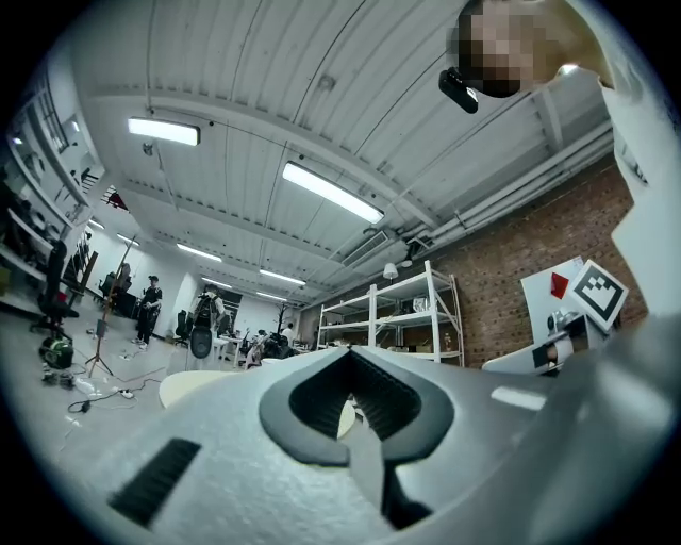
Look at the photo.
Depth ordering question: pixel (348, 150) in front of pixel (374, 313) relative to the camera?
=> Yep.
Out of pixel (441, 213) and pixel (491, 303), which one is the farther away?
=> pixel (441, 213)
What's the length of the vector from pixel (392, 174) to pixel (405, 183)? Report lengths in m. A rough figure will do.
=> approx 0.2m
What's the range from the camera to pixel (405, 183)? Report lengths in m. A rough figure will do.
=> Roughly 1.8m.
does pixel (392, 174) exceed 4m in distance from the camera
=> Nope.
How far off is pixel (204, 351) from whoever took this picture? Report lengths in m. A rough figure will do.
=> About 1.7m.
